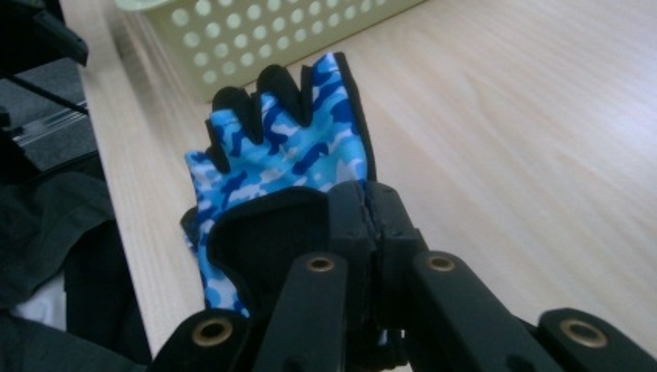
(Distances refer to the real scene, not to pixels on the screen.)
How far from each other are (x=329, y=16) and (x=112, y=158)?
193 mm

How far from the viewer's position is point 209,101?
0.854 feet

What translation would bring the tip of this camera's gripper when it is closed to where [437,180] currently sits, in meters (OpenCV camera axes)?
(0.059, -0.010, 0.095)

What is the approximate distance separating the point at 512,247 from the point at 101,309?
1.047ft

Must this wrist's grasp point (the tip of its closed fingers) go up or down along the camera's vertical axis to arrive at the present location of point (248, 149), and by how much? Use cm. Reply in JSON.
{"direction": "up", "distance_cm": 2.6}

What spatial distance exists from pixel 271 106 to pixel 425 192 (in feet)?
0.338

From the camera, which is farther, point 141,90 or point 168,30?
point 141,90

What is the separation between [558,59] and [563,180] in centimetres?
10.8

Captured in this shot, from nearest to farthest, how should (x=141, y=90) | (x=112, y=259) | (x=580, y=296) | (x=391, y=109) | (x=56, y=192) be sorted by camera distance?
(x=580, y=296) → (x=391, y=109) → (x=141, y=90) → (x=112, y=259) → (x=56, y=192)

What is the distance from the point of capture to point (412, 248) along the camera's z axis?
0.077 m

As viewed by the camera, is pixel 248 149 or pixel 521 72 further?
pixel 521 72

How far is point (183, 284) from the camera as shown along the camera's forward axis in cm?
18.9

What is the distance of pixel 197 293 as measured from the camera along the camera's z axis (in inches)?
7.32

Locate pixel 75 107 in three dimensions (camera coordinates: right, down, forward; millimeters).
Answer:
(-904, -280, 1196)

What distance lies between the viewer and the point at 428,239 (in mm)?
188

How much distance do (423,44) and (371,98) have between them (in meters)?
0.072

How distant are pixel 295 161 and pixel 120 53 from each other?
0.806ft

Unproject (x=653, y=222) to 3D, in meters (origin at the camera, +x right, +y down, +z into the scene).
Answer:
(0.175, 0.020, 0.181)

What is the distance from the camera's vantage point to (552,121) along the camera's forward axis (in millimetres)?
221

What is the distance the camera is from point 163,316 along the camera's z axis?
181 millimetres

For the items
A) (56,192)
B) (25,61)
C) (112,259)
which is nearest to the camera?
(112,259)

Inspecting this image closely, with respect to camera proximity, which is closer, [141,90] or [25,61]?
[141,90]

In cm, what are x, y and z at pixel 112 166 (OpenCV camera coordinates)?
(-15.4, -1.4, 23.9)

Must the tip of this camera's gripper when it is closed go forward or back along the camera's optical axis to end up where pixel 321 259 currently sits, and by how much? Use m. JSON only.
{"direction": "back", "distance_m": 0.041}

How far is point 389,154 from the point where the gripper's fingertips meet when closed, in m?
0.116

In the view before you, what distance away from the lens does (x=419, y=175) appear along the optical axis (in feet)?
0.689

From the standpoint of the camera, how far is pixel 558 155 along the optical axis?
207mm
